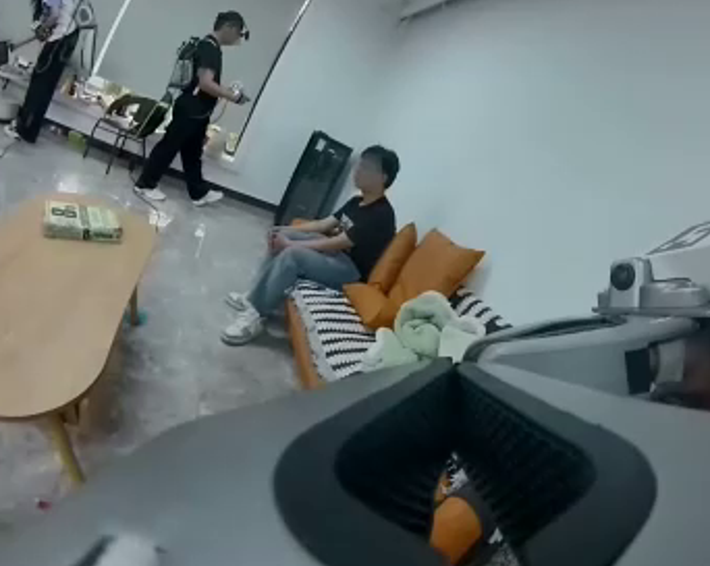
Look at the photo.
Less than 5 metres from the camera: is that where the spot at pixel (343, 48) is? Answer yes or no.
yes
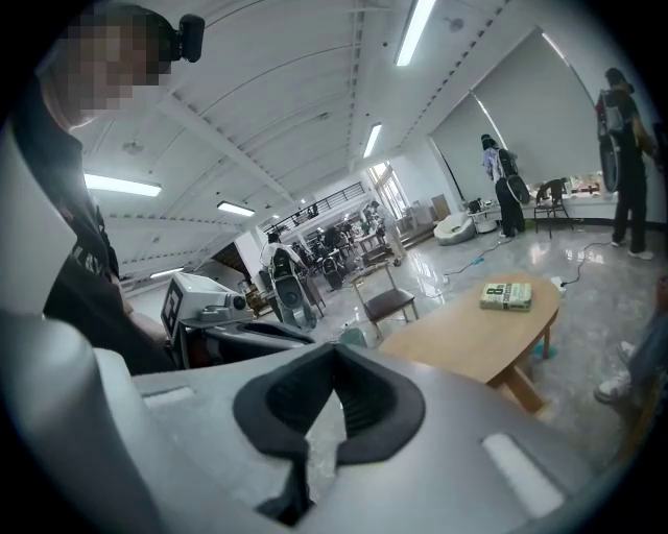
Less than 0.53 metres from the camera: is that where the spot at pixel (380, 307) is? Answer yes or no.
no
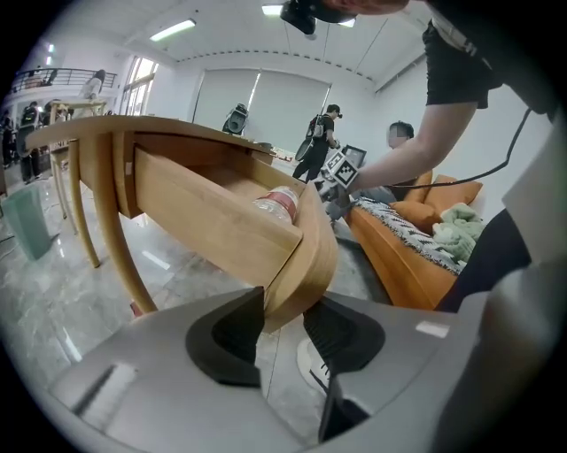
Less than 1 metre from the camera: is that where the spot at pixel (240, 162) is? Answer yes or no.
yes
